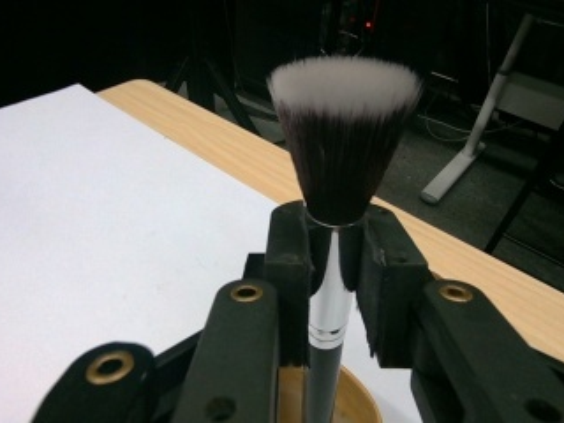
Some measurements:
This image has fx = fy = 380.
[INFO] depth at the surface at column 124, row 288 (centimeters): 32.1
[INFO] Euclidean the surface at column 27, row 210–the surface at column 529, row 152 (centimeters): 190.3
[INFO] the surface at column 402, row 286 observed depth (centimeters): 7.2
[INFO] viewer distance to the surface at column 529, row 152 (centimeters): 167.7
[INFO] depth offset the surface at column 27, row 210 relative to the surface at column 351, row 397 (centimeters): 17.9
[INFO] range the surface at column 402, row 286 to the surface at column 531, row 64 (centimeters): 181.5
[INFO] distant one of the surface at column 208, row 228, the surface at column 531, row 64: surface at column 531, row 64
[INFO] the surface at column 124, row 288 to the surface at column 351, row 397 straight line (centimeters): 20.8
